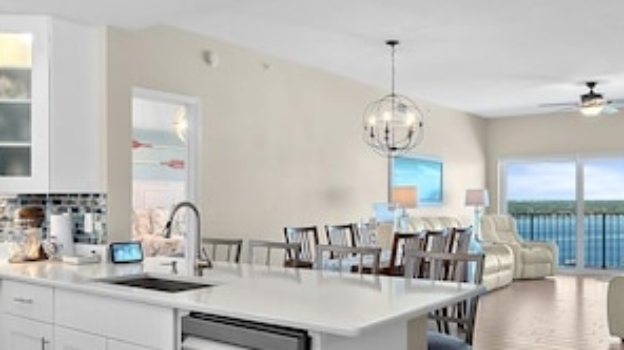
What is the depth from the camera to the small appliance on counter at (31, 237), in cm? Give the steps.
Edge pixels: (28, 204), (28, 262)
Physical span parallel to the image plane ~ 38.2 cm
Span in the image = 262 - 204 = 58 px
Focal length ~ 610 px
Depth = focal length * physical span / span in the image = 610 * 38.2 / 58 = 401.8 cm
